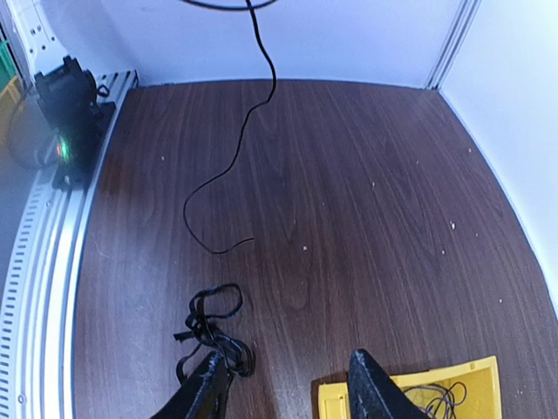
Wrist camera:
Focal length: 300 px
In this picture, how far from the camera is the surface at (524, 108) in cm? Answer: about 41.1 centimetres
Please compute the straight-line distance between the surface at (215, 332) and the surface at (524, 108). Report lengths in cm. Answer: about 63.2 centimetres
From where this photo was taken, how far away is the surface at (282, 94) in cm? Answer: about 52.5 centimetres
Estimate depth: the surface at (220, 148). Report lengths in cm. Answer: about 43.4 centimetres
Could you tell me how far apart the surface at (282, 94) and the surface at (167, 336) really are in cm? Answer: about 44.2 centimetres
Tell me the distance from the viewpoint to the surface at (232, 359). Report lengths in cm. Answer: about 27.7 centimetres
